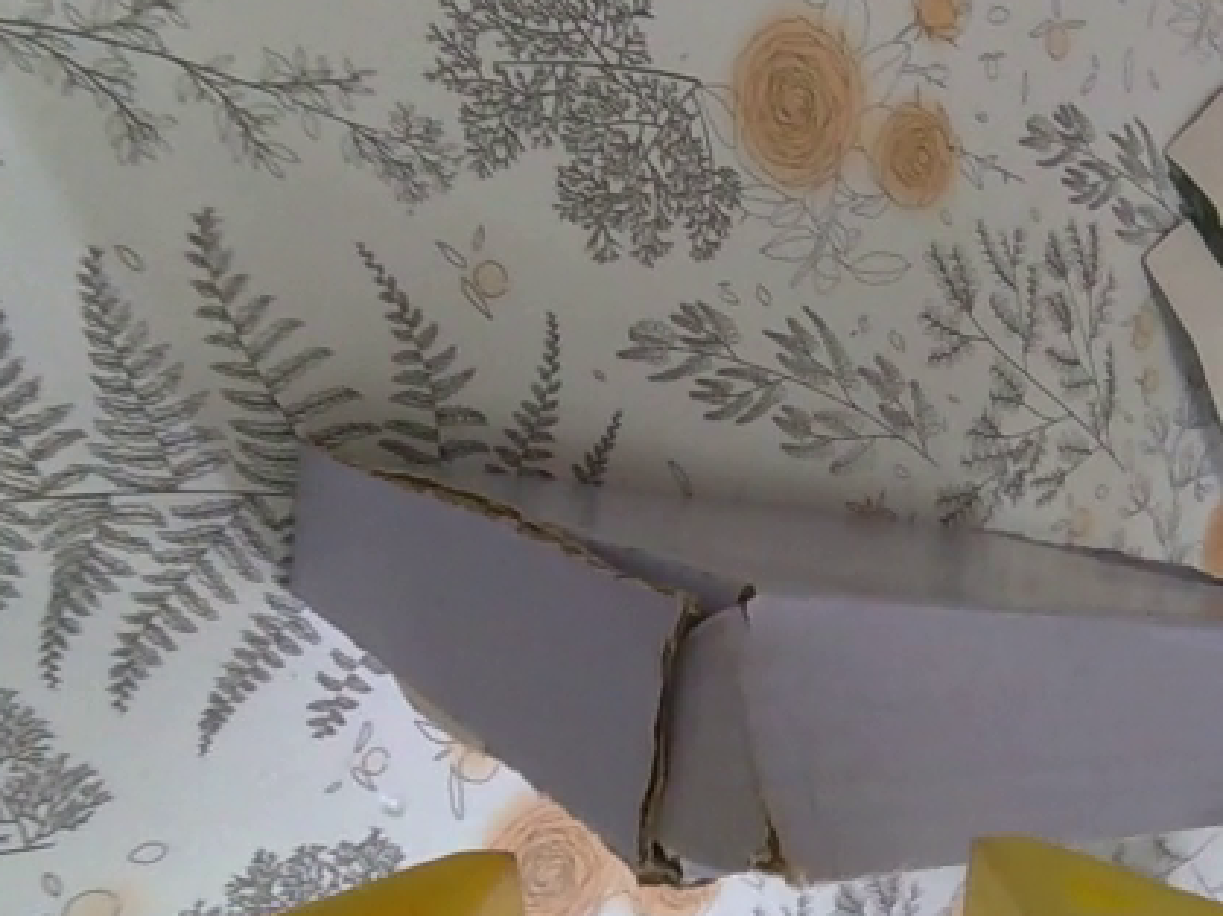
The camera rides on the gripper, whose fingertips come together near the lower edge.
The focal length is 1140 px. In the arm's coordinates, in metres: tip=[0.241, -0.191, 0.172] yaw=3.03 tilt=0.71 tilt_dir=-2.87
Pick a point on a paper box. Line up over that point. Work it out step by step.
Paper box: pixel (795, 692)
Going straight down, the gripper lands at: (227, 539)
Error right in the image ~ 0.021 m
Error up in the image ~ 0.007 m, ignoring height (the point only appears below the landing spot because of the viewpoint)
Image right, in the arm's axes = (cos(yaw), sin(yaw)) = (cos(3.03), sin(3.03)) = (-0.994, 0.111)
Image up, in the arm's axes = (-sin(yaw), cos(yaw)) = (-0.111, -0.994)
Move = error right * image right + error up * image up = 0.021 * (-0.994, 0.111) + 0.007 * (-0.111, -0.994) = (-0.022, -0.005) m
Goal = tip + move = (0.241, -0.191) + (-0.022, -0.005) = (0.219, -0.196) m
Distance to move = sqrt((-0.022)**2 + (-0.005)**2) = 0.023 m
Lined up before moving (within 0.02 m)? 0.023 >= 0.02, so no
